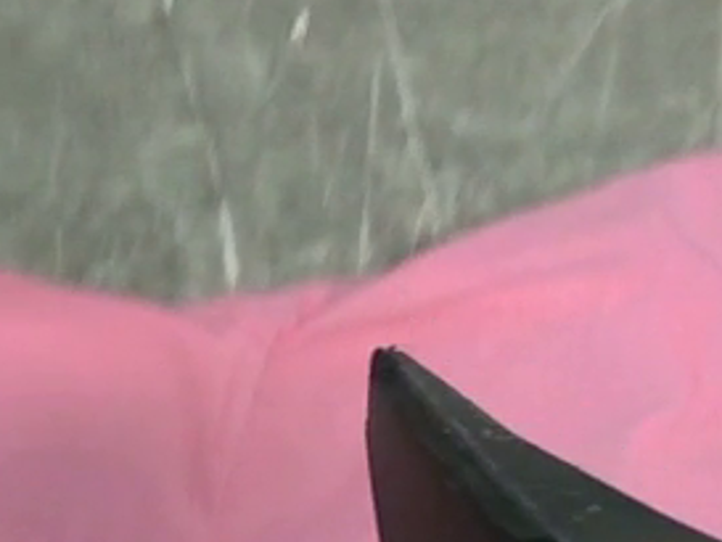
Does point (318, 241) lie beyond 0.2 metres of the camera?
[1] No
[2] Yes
2
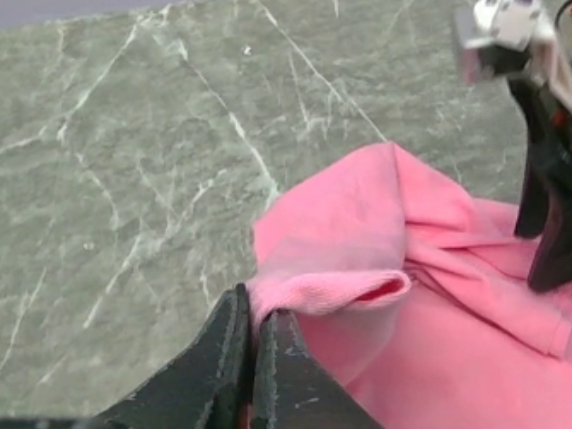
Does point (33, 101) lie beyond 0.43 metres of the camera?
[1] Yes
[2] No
1
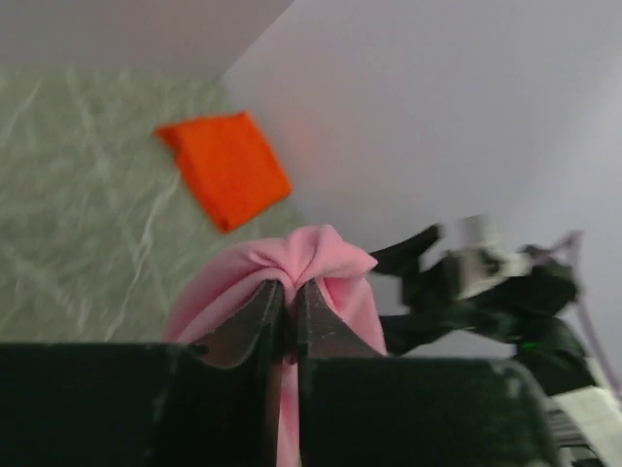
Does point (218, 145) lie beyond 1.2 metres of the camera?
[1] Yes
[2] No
2
